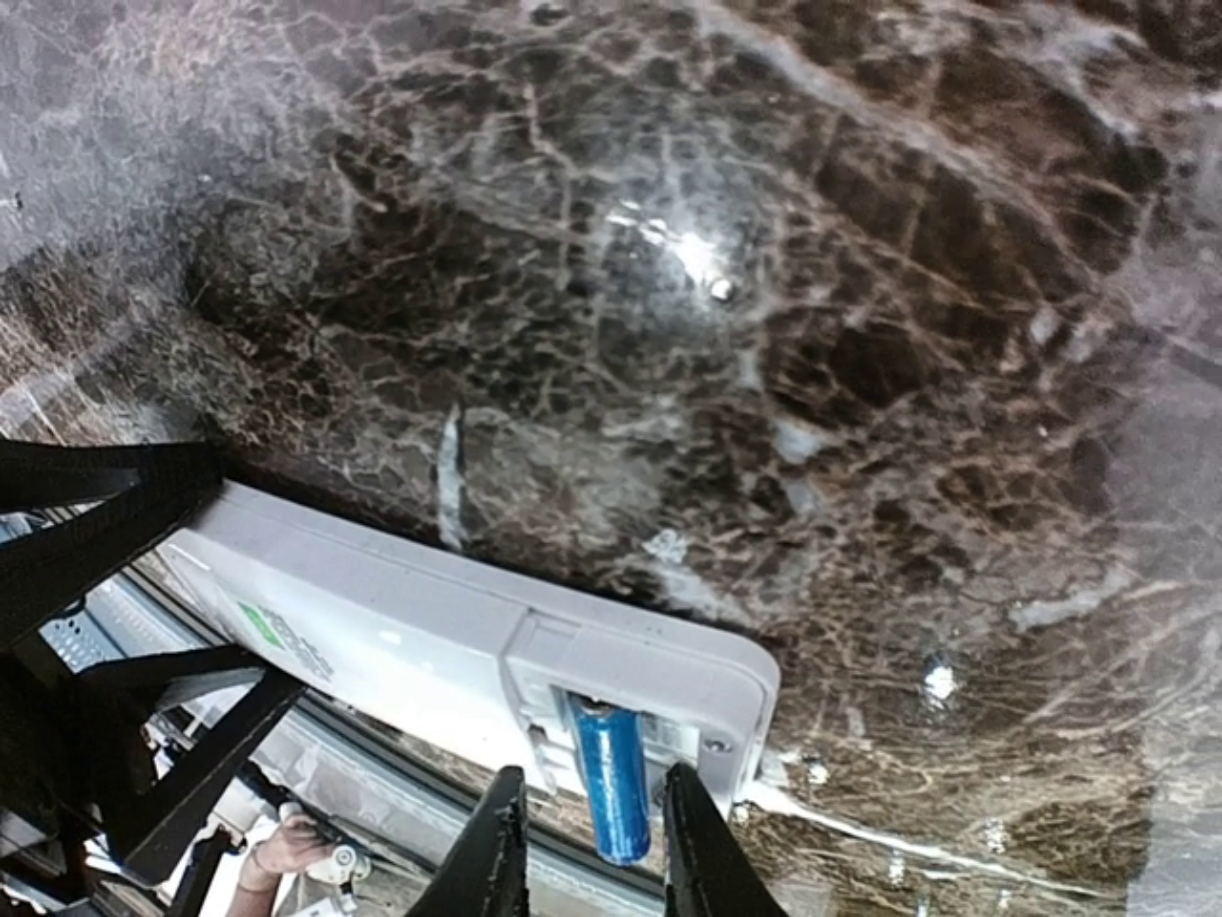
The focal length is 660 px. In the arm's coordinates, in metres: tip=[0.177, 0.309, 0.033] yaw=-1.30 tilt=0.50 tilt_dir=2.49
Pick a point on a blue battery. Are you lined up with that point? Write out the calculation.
Blue battery: pixel (608, 730)
Spot straight below the gripper: (598, 786)
Error right in the image: about 0.000 m
Error up in the image: about 0.015 m
Image right, in the arm's axes = (cos(yaw), sin(yaw)) = (cos(-1.30), sin(-1.30)) = (0.267, -0.964)
Image up, in the arm's axes = (-sin(yaw), cos(yaw)) = (0.964, 0.267)
Move = error right * image right + error up * image up = 0.000 * (0.267, -0.964) + 0.015 * (0.964, 0.267) = (0.014, 0.004) m
Target = tip + move = (0.177, 0.309) + (0.014, 0.004) = (0.191, 0.313) m
Distance to move = sqrt(0.014^2 + 0.004^2) = 0.015 m
Lined up (within 0.02 m)? 0.015 < 0.02, so yes
